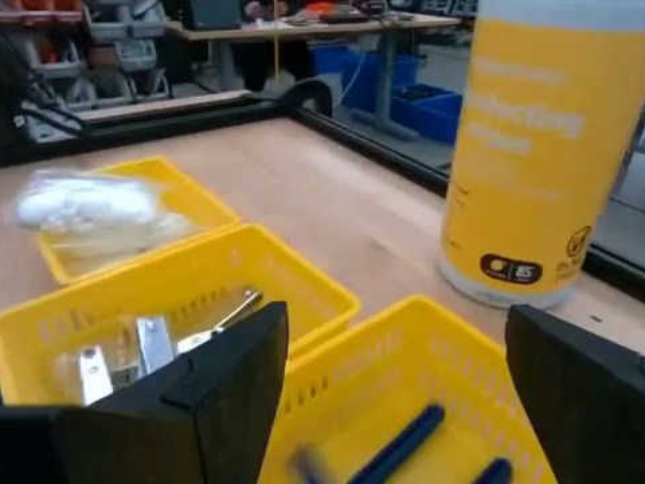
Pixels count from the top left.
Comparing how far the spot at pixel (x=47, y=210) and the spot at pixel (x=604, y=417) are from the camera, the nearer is the spot at pixel (x=604, y=417).
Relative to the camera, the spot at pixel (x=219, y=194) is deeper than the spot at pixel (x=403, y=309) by 0.240 m.
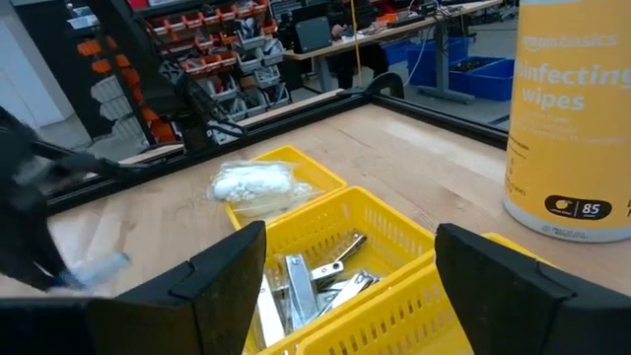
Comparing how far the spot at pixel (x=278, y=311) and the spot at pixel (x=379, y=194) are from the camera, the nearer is the spot at pixel (x=278, y=311).
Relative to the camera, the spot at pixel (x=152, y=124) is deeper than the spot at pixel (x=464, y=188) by 2.044 m.
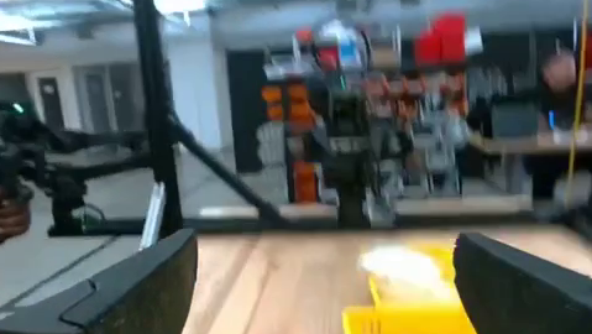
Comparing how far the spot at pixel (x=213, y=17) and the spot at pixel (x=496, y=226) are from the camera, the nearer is the spot at pixel (x=496, y=226).
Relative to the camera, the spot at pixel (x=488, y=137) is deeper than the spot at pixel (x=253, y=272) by 1.591 m.
